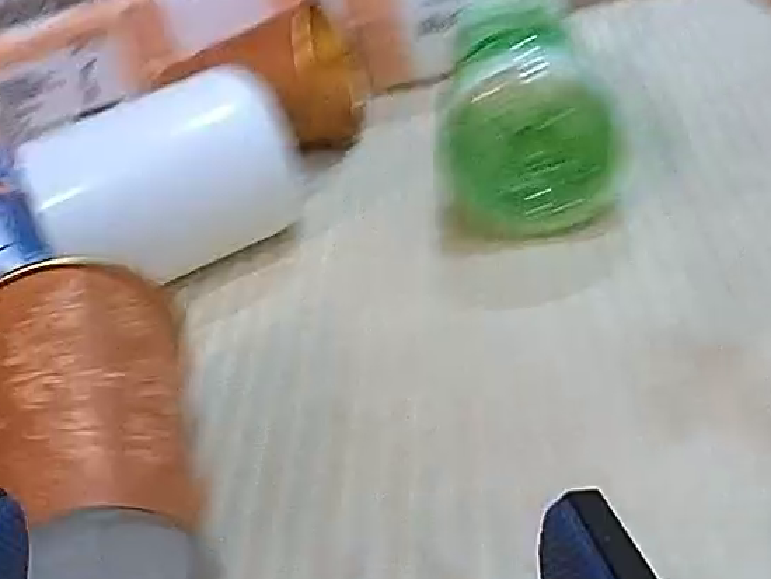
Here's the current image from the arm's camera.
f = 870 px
Would the orange paper cup at x=62, y=352 take up less of the picture if it were relocated to the white cup at x=187, y=175's position?
yes
If the orange paper cup at x=62, y=352 slides right in the image, does the sideways gap between it and the white cup at x=187, y=175 get smaller?
yes
Is the orange paper cup at x=62, y=352's pixel column index in the image higher than the green bottle at x=529, y=131's?
no
If the arm picks up objects in order from the left of the image to the right, which does it grab first, the green bottle at x=529, y=131 or the white cup at x=187, y=175?
the white cup
In a camera frame with z pointing forward, is the z-offset from the orange paper cup at x=62, y=352 to the white cup at x=187, y=175 positive or negative?
positive
If paint floods the photo upward from the bottom, does the green bottle at x=529, y=131 stay clear of it longer than the orange paper cup at x=62, y=352?
yes
